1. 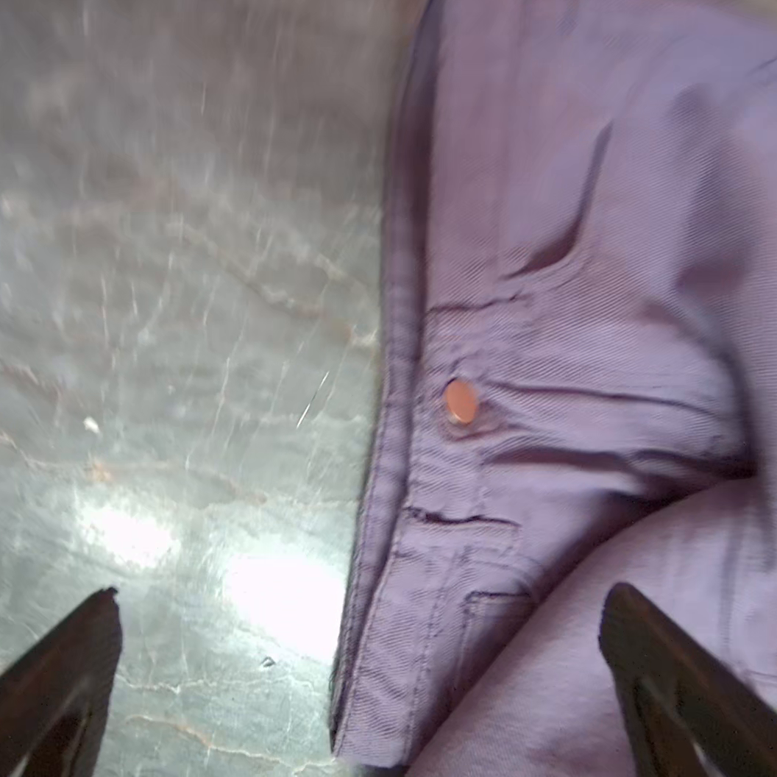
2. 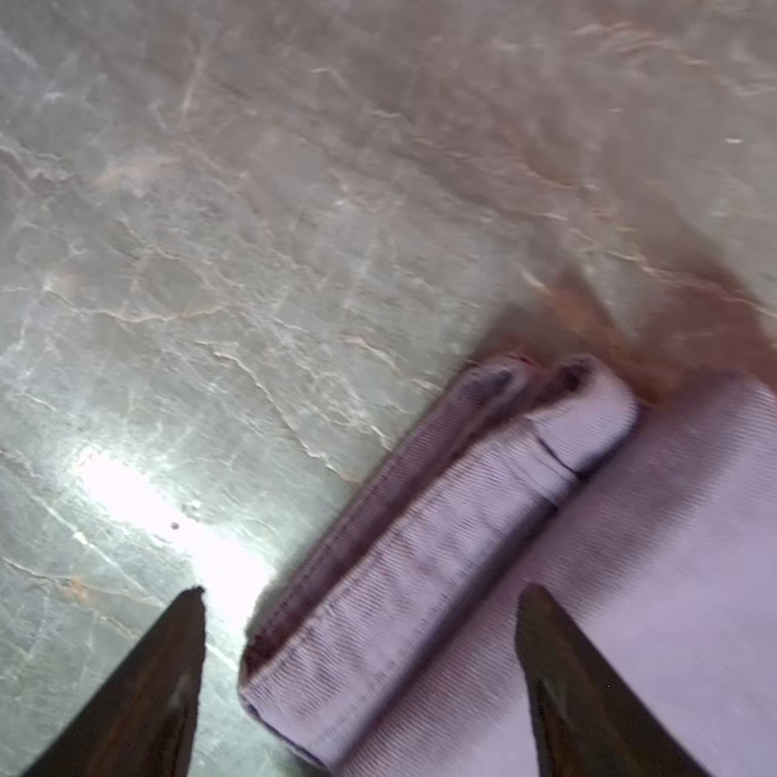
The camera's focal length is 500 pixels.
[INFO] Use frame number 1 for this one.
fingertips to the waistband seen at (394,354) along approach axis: 132 mm
